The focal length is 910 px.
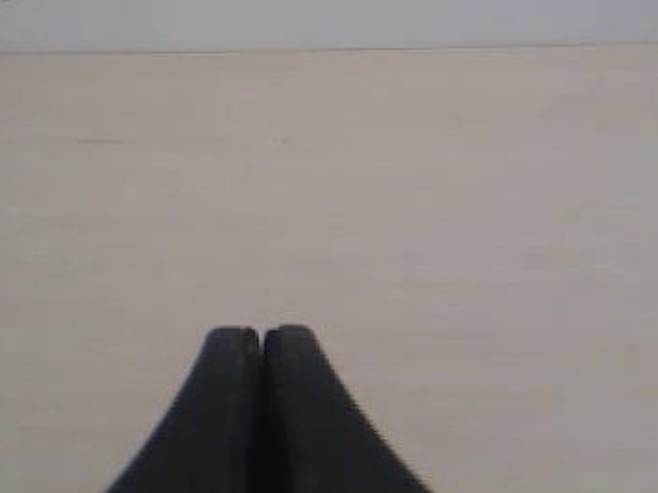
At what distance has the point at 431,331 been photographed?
1.448 feet

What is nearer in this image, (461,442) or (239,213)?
(461,442)

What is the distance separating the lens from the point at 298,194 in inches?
20.86

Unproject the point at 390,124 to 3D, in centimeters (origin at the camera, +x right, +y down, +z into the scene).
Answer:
(4.1, -8.1, 60.8)

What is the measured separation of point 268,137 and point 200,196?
82 mm

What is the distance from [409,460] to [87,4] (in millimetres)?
434

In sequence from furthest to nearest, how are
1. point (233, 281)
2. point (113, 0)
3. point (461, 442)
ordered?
point (113, 0), point (233, 281), point (461, 442)

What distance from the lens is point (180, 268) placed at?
1.523 ft

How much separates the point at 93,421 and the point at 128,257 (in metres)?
0.112

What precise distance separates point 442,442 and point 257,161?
233mm

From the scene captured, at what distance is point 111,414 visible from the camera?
0.382 m

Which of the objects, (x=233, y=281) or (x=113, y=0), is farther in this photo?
(x=113, y=0)

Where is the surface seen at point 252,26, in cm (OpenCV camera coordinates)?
(-5.8, -16.7, 68.0)

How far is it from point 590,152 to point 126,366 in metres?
0.337

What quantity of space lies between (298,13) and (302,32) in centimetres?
1.6

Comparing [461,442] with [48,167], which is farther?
[48,167]

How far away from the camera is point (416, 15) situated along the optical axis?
0.692 metres

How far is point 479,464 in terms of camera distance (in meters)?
0.379

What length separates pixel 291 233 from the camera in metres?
0.496

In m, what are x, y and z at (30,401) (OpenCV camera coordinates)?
(-0.125, 0.065, 0.383)

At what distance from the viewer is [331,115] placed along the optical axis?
61.5 cm

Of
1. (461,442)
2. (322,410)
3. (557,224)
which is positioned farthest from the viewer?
(557,224)

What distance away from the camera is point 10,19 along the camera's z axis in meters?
0.651
